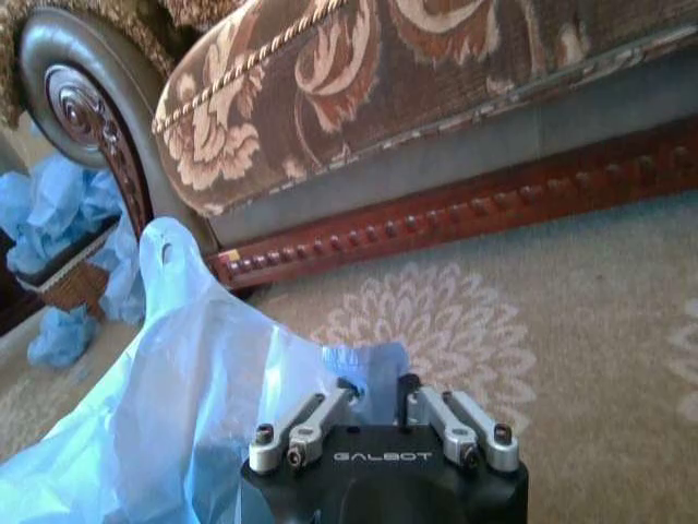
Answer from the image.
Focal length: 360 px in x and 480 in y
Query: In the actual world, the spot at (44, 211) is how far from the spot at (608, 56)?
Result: 146.6 centimetres
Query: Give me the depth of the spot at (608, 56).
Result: 40.1 centimetres
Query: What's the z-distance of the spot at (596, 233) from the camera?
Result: 64.2 centimetres
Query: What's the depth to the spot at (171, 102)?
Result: 60.6 centimetres
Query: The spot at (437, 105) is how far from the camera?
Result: 47.3 centimetres
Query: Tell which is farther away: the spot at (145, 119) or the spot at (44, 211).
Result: the spot at (44, 211)
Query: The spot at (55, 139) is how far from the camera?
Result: 75.9 centimetres
